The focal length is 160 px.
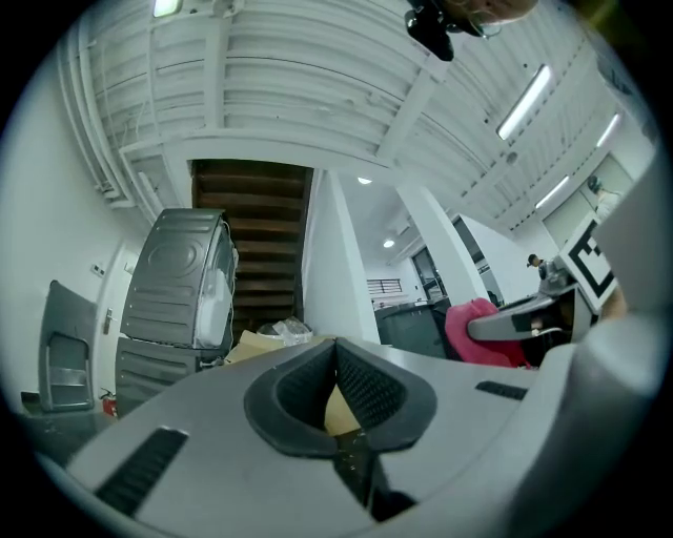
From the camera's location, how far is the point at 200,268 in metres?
0.69

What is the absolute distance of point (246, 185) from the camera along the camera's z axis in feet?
4.76

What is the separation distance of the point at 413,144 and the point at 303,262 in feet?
6.72

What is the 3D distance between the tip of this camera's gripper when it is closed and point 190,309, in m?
0.85

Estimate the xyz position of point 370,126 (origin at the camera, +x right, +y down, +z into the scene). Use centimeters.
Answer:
(38.1, -141.1, 131.1)

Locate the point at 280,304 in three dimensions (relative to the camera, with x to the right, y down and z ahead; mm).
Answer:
(-787, 604, 2232)

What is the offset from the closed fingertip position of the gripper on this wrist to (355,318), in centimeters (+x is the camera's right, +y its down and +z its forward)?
(11.3, 25.1, 72.3)

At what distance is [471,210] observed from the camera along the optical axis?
8.070 feet

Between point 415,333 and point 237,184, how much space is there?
2.09 metres

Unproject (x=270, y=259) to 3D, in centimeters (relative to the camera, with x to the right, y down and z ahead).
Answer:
(-79.7, -5.5, 193.0)

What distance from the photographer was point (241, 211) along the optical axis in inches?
61.89

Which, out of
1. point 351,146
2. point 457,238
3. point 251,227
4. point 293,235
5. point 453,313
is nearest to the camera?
point 453,313

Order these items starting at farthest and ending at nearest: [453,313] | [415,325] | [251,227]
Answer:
[251,227] → [415,325] → [453,313]

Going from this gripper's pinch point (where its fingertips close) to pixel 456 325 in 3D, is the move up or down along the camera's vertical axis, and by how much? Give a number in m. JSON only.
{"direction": "down", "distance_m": 0.026}

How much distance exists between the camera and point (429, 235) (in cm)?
132.4

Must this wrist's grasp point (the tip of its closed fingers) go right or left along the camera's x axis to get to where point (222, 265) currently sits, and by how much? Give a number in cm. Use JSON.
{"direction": "left", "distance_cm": 74.7}

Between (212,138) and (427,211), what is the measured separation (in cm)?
202.5

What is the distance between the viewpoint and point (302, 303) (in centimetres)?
249.6

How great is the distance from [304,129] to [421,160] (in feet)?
4.85

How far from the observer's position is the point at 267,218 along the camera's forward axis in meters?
1.73

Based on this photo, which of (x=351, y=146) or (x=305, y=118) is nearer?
(x=305, y=118)

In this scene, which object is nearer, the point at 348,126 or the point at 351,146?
the point at 348,126

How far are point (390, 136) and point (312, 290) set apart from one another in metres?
1.94

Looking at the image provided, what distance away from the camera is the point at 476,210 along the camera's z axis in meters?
2.54

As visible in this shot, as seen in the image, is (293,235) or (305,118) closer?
(305,118)

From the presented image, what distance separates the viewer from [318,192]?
170.9 cm

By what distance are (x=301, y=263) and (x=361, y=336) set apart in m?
1.44
